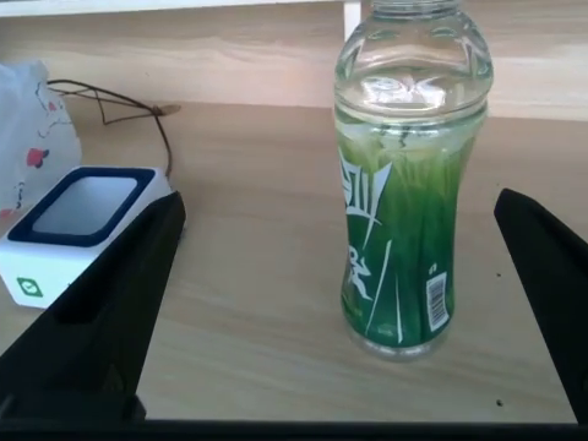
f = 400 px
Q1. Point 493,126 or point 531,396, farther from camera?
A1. point 493,126

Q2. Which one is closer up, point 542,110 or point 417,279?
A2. point 417,279

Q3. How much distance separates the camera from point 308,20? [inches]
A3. 20.1

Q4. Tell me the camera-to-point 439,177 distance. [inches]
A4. 6.8

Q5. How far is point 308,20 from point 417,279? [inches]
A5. 16.5

